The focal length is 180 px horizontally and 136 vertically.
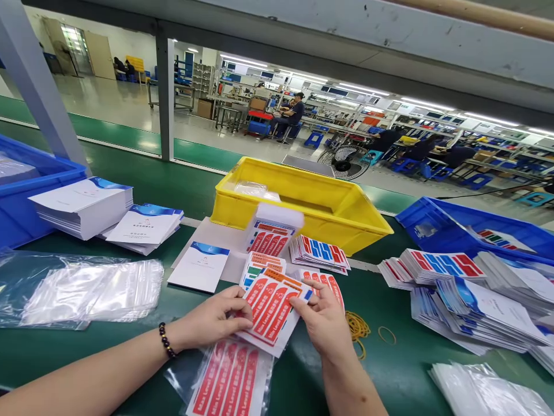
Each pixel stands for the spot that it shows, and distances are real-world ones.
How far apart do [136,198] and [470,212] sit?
60.64 inches

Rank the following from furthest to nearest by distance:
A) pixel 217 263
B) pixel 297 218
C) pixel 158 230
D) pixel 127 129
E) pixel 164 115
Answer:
pixel 127 129 → pixel 164 115 → pixel 297 218 → pixel 217 263 → pixel 158 230

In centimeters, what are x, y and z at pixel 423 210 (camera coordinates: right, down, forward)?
(60.6, 1.1, 91.5)

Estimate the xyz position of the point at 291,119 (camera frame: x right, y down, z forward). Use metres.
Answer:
(0.313, -2.765, 4.479)

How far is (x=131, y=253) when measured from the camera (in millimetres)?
374

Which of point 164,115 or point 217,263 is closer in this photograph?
point 217,263

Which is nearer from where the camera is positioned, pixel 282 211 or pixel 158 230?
pixel 158 230

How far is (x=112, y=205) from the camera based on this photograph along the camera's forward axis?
0.323 m

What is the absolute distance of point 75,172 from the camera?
0.308 m

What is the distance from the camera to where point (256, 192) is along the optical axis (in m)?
0.709

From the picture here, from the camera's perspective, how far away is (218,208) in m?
0.495

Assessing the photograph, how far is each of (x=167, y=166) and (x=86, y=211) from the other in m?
0.600

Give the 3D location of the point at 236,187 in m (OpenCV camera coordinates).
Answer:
(-0.165, -0.109, 0.713)

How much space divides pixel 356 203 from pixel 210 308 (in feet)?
2.017

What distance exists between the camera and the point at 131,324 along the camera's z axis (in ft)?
0.857

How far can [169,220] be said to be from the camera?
38.6 cm

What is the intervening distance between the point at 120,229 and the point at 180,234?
6.10 inches

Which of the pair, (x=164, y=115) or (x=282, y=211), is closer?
(x=282, y=211)

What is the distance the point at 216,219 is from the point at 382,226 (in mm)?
449

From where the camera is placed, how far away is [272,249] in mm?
462

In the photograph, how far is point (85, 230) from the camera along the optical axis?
11.33 inches

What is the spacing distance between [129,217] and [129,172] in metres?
0.557

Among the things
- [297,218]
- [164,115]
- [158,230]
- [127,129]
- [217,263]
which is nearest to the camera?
[158,230]
